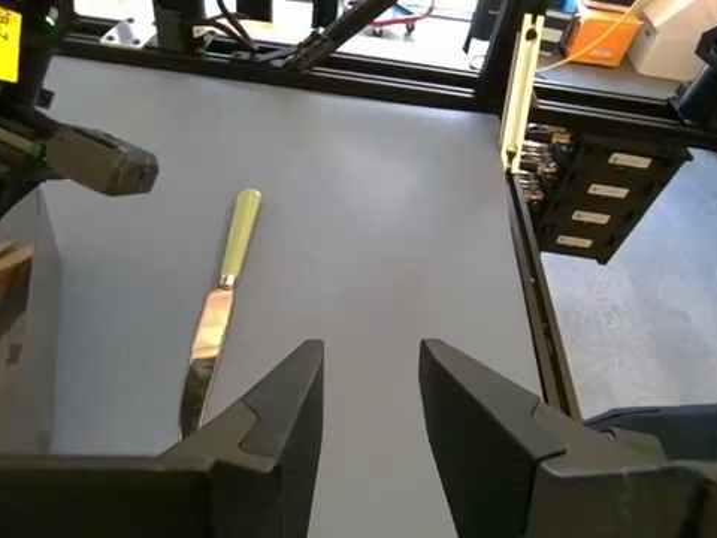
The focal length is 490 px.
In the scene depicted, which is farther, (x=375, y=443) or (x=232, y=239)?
(x=232, y=239)

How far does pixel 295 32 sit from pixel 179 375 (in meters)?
0.482

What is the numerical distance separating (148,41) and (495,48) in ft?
1.275

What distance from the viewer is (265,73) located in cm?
54.2

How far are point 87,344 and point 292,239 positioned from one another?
0.164m

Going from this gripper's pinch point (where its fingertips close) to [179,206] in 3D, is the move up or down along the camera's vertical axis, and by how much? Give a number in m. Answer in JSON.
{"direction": "up", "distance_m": 0.071}

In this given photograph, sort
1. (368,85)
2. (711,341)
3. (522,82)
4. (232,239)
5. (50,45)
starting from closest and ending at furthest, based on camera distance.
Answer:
(50,45) → (232,239) → (522,82) → (368,85) → (711,341)

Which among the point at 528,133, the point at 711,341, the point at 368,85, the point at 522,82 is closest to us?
the point at 522,82

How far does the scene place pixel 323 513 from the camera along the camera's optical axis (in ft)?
0.816

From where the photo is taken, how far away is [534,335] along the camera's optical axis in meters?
0.350

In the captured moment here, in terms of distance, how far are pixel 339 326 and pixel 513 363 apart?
4.70 inches

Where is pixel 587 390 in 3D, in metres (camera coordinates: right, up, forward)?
(0.622, -0.333, 1.355)

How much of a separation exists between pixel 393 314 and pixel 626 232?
450 millimetres

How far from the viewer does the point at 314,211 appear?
0.408 metres

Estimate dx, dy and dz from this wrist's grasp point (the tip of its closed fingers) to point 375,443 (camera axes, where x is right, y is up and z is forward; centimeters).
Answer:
(0.7, -8.0, 16.9)

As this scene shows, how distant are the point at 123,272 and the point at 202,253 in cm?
5.8

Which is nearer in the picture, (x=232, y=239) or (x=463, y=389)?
(x=463, y=389)

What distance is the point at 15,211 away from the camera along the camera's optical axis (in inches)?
11.45

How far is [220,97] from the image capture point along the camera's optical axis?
514 mm

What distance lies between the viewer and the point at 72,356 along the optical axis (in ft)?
0.939

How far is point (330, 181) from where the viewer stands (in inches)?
17.33

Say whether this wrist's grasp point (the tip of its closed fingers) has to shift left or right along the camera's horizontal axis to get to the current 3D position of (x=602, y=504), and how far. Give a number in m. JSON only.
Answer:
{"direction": "right", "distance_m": 0.021}

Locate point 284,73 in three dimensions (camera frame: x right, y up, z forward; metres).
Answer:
(-0.085, 0.220, 0.543)

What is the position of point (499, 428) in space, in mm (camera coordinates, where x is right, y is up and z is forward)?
(20, -22, 69)

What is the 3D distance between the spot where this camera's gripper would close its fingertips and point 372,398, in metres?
0.198

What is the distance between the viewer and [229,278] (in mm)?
337

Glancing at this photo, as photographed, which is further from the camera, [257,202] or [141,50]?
[141,50]
